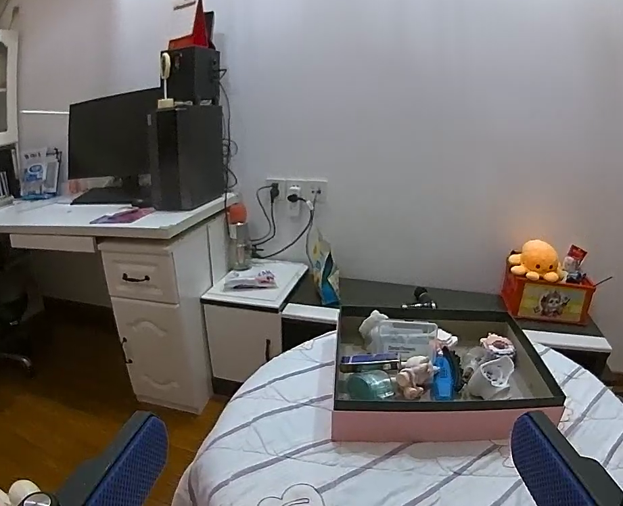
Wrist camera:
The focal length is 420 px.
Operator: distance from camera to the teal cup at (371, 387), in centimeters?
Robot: About 45.4 centimeters.
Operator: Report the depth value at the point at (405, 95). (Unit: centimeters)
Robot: About 143.6 centimeters.
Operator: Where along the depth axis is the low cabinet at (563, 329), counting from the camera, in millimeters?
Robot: About 1270 millimeters.
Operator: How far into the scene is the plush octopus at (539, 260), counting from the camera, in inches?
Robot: About 50.8 inches.
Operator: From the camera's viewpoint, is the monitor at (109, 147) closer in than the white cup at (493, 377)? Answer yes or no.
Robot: No.
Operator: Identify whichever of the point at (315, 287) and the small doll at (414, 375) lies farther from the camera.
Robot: The point at (315, 287).
